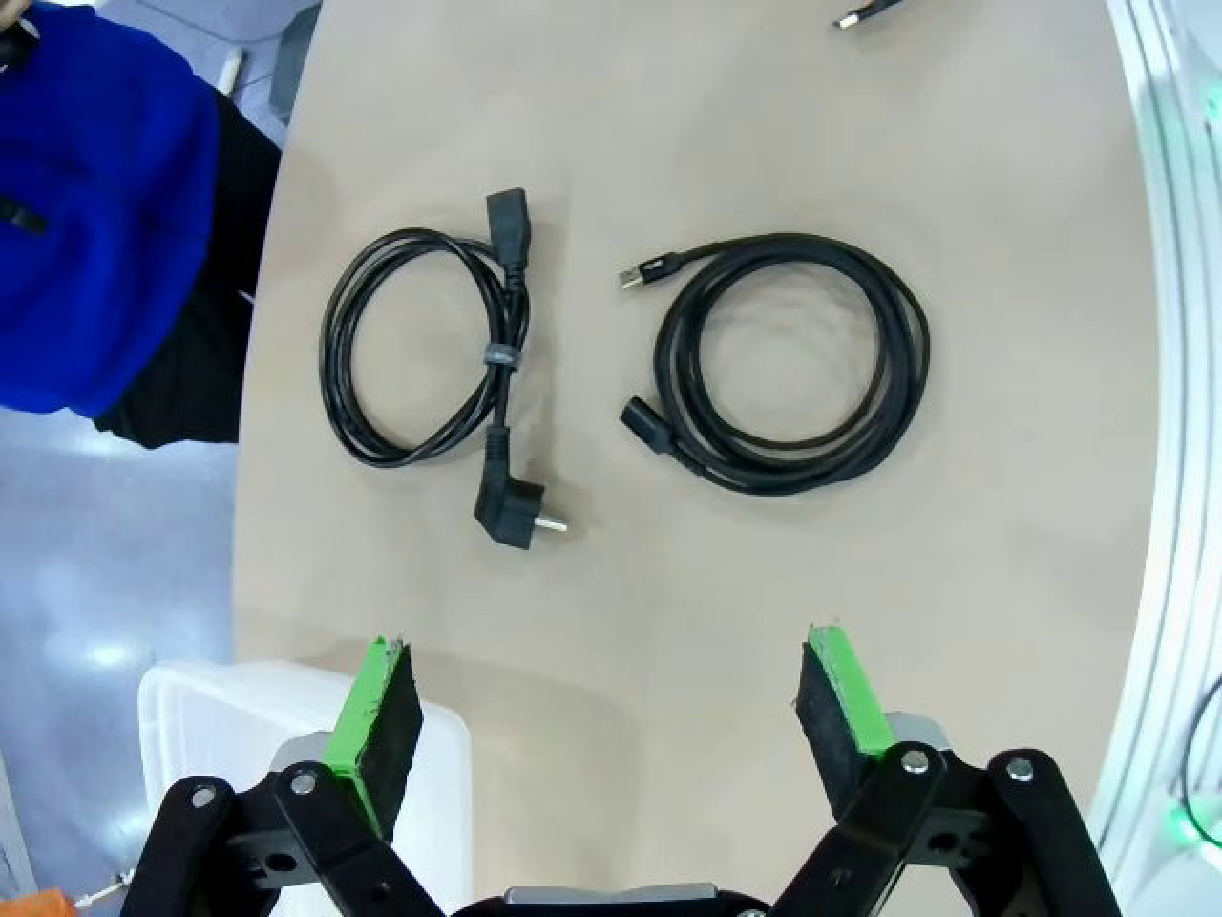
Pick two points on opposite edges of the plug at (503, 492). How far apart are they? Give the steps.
Actual size ~ 3.2 cm
Opposite edges: (474, 511), (523, 481)
Size in the image = sqrt((523 - 474)**2 + (511 - 481)**2) = 57 px
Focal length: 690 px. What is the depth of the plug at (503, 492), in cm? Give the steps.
Depth = focal length * actual size / size in the image = 690 * 3.2 / 57 = 38.7 cm
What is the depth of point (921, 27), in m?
0.332
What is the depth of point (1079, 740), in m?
0.311
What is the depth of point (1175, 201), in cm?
29.4
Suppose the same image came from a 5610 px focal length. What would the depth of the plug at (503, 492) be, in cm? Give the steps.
Depth = focal length * actual size / size in the image = 5610 * 3.2 / 57 = 314.9 cm
